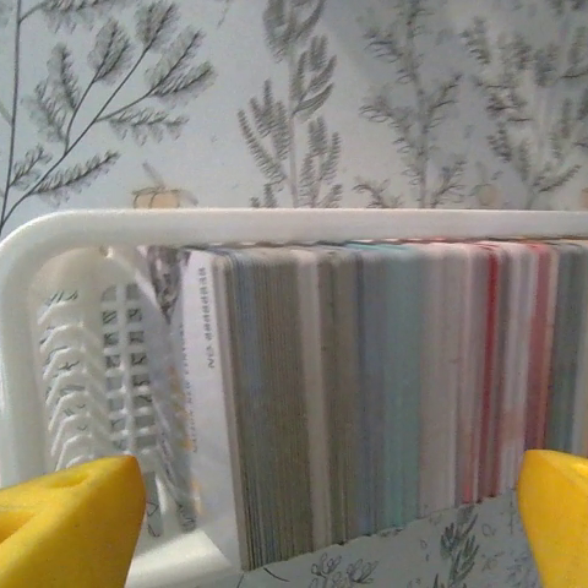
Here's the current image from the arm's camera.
[request] What is the current distance between the fingertips and the white basket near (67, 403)?
[reply] ~0.10 m
